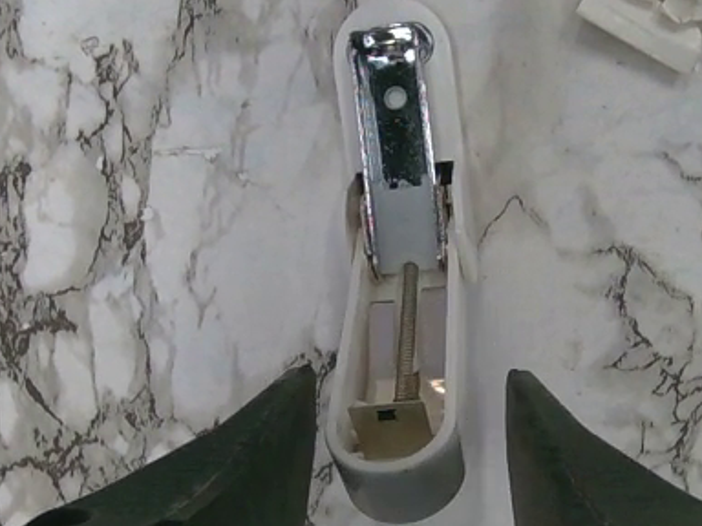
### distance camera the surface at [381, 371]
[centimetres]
About 14.1 centimetres from the camera.

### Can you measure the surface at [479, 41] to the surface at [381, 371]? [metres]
Around 0.082 metres.

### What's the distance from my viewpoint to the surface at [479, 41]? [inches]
That's 6.6 inches.

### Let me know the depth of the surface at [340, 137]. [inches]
The depth is 7.0 inches.

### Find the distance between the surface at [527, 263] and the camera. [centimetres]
The depth is 17.1 centimetres.

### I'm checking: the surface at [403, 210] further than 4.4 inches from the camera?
yes

